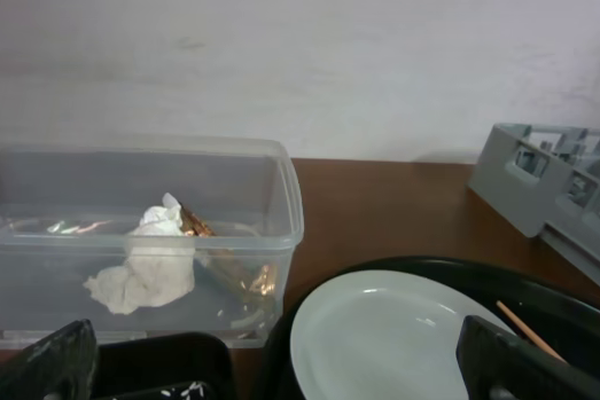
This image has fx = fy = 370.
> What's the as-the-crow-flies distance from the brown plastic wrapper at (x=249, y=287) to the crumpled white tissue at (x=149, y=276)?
6.9 centimeters
